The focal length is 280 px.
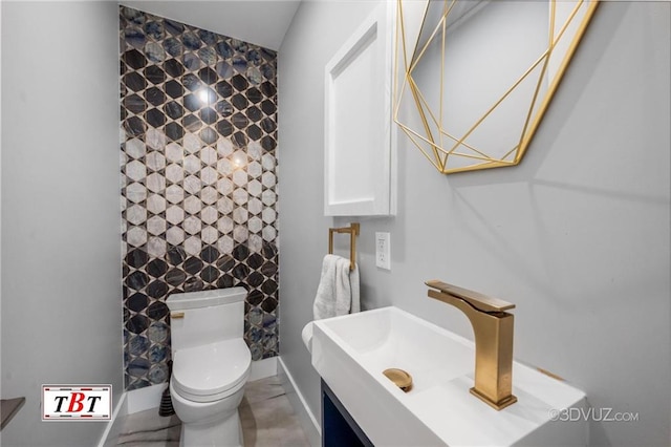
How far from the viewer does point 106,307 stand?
1.53 meters

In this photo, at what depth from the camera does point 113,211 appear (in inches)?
66.1

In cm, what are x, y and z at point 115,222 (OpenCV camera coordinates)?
(-135, 0, 171)

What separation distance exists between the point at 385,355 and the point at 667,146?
0.77 m

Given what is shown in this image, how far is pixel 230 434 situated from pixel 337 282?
114 centimetres

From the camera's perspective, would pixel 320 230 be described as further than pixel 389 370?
Yes

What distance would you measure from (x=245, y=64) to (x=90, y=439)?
243cm

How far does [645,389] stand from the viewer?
429mm

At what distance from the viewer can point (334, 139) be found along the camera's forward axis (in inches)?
49.8

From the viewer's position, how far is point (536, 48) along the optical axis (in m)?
0.55

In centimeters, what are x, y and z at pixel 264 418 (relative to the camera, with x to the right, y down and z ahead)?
(-45, 125, 179)

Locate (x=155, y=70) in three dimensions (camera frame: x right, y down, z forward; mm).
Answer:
(-1214, -1030, 1882)

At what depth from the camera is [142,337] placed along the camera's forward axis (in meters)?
1.88

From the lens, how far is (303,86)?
1.74m

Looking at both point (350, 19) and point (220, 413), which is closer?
point (350, 19)

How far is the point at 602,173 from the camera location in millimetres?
467

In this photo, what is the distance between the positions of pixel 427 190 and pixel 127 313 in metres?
2.04

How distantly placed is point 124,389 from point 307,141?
6.59 feet

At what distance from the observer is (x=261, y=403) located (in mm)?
1936

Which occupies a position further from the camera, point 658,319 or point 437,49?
point 437,49

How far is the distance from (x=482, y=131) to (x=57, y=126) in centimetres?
149

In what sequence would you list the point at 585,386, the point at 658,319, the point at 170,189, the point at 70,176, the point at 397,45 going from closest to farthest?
the point at 658,319
the point at 585,386
the point at 397,45
the point at 70,176
the point at 170,189

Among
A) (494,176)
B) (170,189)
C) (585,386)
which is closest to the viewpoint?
(585,386)
